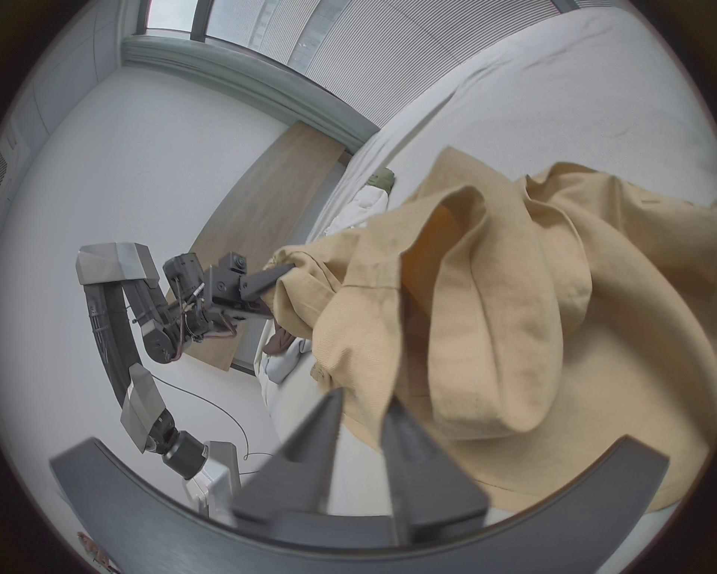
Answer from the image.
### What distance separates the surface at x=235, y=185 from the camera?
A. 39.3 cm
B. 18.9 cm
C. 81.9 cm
C

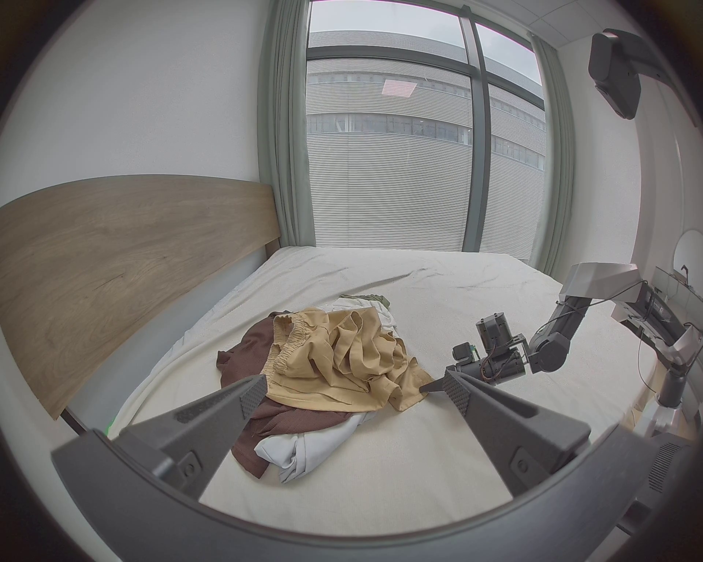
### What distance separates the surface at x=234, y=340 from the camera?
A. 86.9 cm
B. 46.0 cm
B

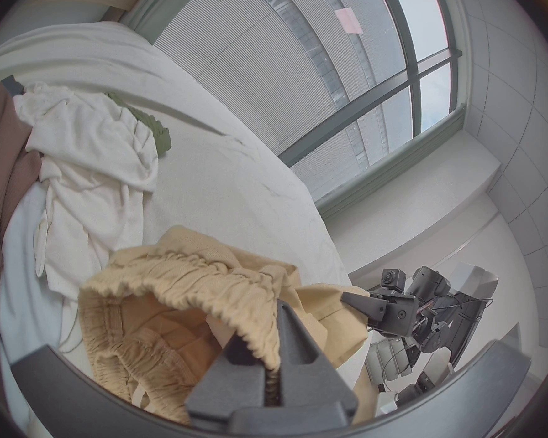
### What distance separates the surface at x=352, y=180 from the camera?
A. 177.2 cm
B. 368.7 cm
A

